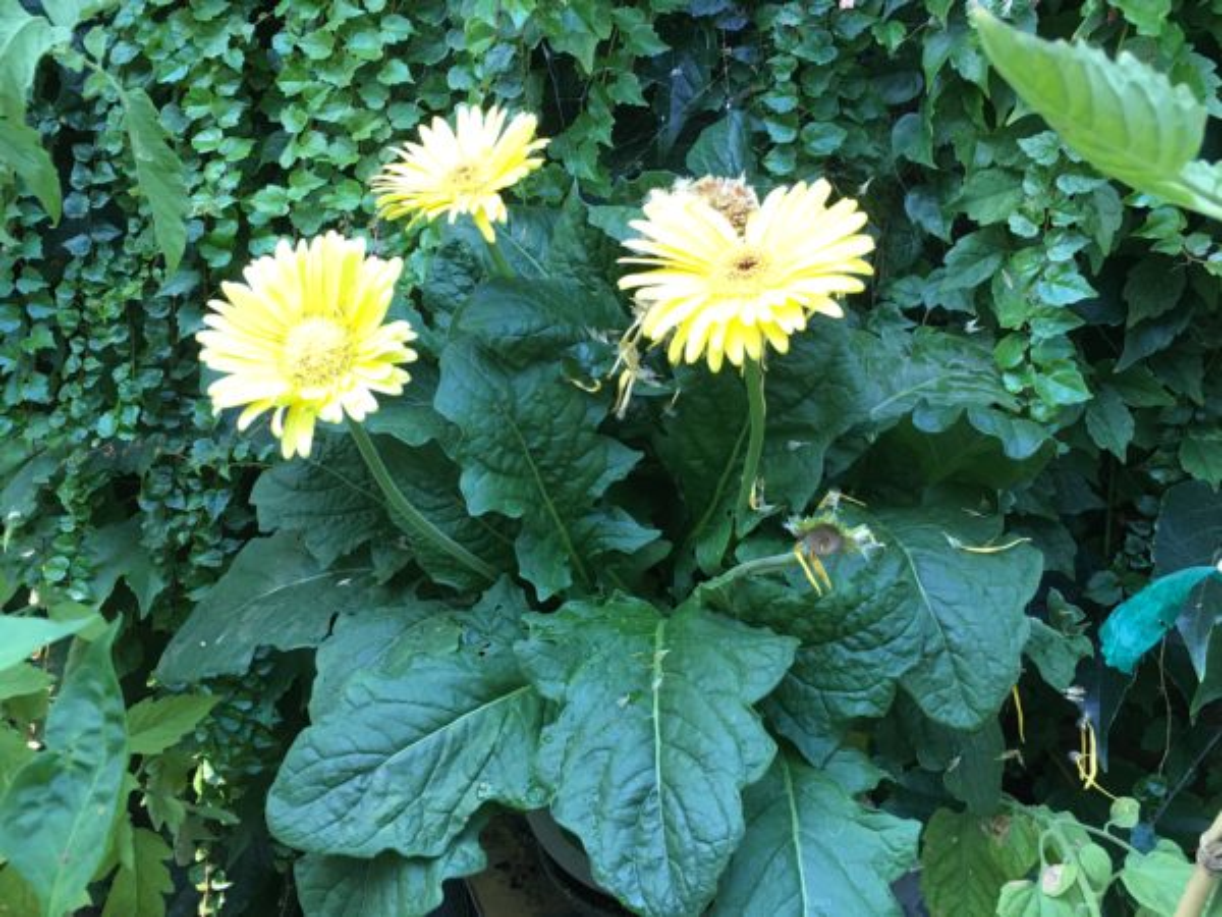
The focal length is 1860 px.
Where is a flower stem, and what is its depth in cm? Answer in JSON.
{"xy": [752, 441], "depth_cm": 76.1}
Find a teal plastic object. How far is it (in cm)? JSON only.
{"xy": [1149, 616], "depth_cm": 76.0}
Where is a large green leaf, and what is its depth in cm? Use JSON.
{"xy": [834, 412], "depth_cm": 83.1}
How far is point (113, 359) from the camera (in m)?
0.97
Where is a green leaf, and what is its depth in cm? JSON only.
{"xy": [899, 624], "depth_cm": 77.3}
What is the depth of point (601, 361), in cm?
84.4
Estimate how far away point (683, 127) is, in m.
0.97
